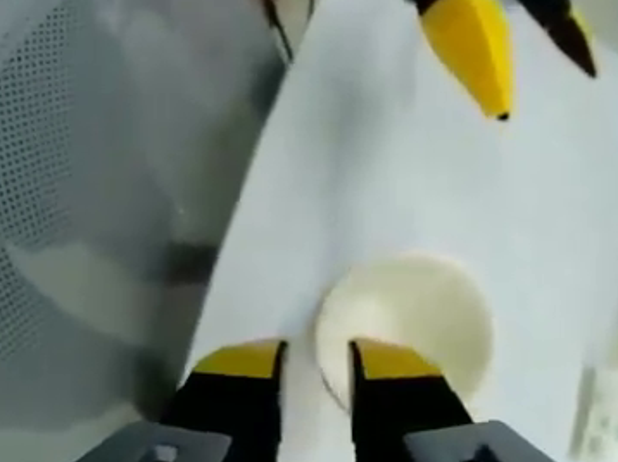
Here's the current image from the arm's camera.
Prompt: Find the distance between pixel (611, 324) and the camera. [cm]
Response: 24.1 centimetres.

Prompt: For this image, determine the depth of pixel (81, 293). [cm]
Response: 18.1 centimetres.

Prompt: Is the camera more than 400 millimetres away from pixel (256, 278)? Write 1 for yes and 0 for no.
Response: 0

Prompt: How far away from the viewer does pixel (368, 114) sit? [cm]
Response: 27.1 centimetres.

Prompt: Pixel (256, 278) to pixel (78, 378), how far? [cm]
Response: 13.1 centimetres.

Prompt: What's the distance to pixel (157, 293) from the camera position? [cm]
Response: 23.2 centimetres.

